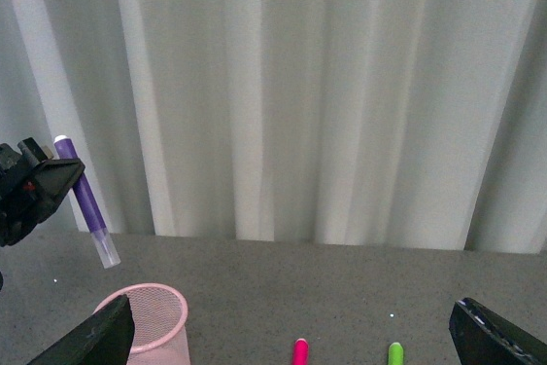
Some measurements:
Setting something down next to the purple pen seen at <64, 146> but not between the purple pen seen at <64, 146> and the green pen seen at <394, 353>, which side of the purple pen seen at <64, 146> should it go, left or right?
=> Left.
In a photo editor, should I drag the purple pen seen at <64, 146> left or right to bring it horizontally closer to the pink pen seen at <299, 353>?
=> Right.
If someone at the camera is told to take the leftmost of the two, which do they pick, the pink pen seen at <299, 353> or the green pen seen at <394, 353>?
=> The pink pen.
